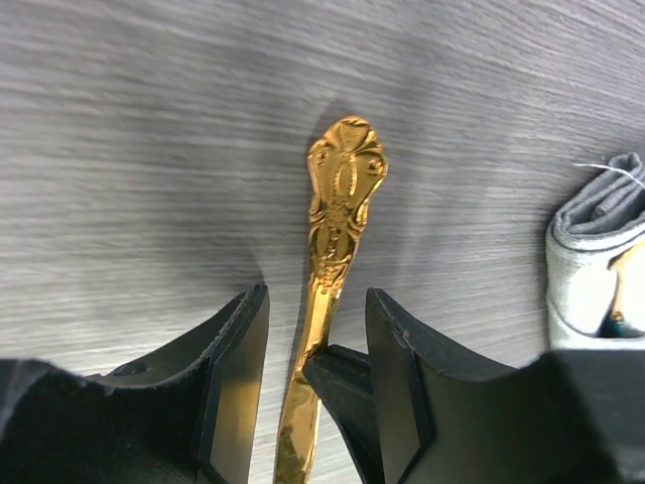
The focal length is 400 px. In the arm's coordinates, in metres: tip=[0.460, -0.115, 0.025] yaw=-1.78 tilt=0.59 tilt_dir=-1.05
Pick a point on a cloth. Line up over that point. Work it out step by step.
Cloth: at (599, 224)
Spot straight below the gripper: (306, 283)
Offset right in the picture ≈ 0.158 m
Offset up in the picture ≈ 0.000 m
Picture right, in the arm's axes = (cos(yaw), sin(yaw)) = (cos(-1.78), sin(-1.78)) = (-0.208, -0.978)
Picture up, in the arm's axes = (-sin(yaw), cos(yaw)) = (0.978, -0.208)
Move = offset right * picture right + offset up * picture up = 0.158 * (-0.208, -0.978) + 0.000 * (0.978, -0.208) = (-0.033, -0.155) m
Goal = tip + move = (0.460, -0.115) + (-0.033, -0.155) = (0.427, -0.270) m
Distance to move = sqrt((-0.033)^2 + (-0.155)^2) = 0.158 m
Lined up to begin with (within 0.02 m)? 0.158 >= 0.02, so no
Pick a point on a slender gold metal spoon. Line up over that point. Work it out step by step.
Slender gold metal spoon: at (346, 160)
Spot straight below the gripper: (306, 283)
Offset right in the picture ≈ 0.015 m
Offset up in the picture ≈ 0.047 m
Picture right, in the arm's axes = (cos(yaw), sin(yaw)) = (cos(-1.78), sin(-1.78)) = (-0.208, -0.978)
Picture up, in the arm's axes = (-sin(yaw), cos(yaw)) = (0.978, -0.208)
Move = offset right * picture right + offset up * picture up = 0.015 * (-0.208, -0.978) + 0.047 * (0.978, -0.208) = (0.043, -0.024) m
Goal = tip + move = (0.460, -0.115) + (0.043, -0.024) = (0.503, -0.139) m
Distance to move = sqrt(0.043^2 + (-0.024)^2) = 0.049 m
Lined up to begin with (within 0.02 m)? 0.049 >= 0.02, so no
